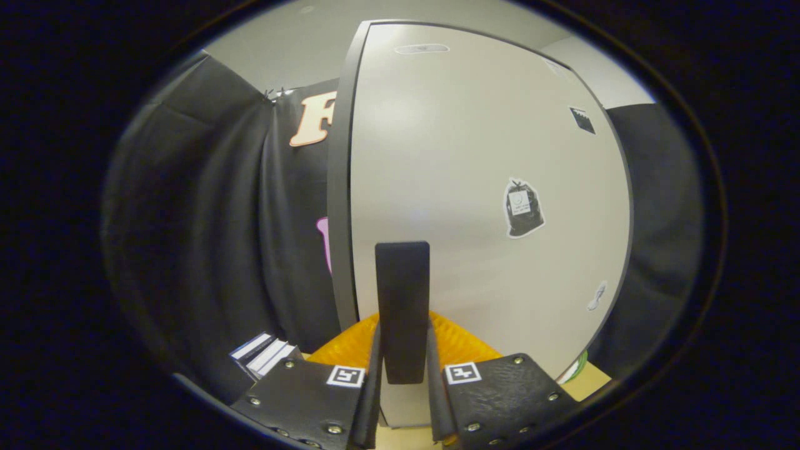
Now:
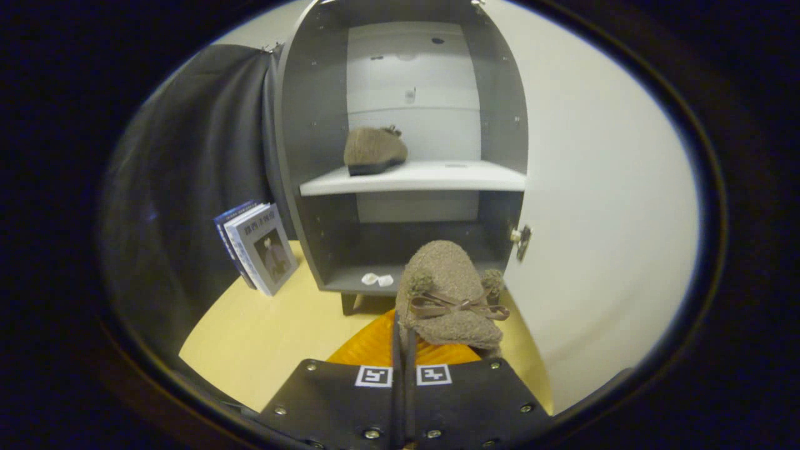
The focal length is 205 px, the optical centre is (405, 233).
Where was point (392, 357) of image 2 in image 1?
on the gripper
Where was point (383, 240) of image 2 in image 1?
hidden
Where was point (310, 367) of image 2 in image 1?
on the gripper
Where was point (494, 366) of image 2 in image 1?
on the gripper
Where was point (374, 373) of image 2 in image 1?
on the gripper
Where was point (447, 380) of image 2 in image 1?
on the gripper
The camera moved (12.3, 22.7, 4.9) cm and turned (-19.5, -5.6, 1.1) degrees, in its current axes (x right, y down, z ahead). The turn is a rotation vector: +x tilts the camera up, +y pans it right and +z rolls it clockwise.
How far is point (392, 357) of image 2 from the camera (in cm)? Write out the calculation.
In image 1: it moves with the camera, so can't triangulate
Depth ≈ 8.1 cm
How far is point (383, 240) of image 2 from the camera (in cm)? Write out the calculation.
In image 1: hidden, so can't triangulate
Depth ≈ 47.6 cm
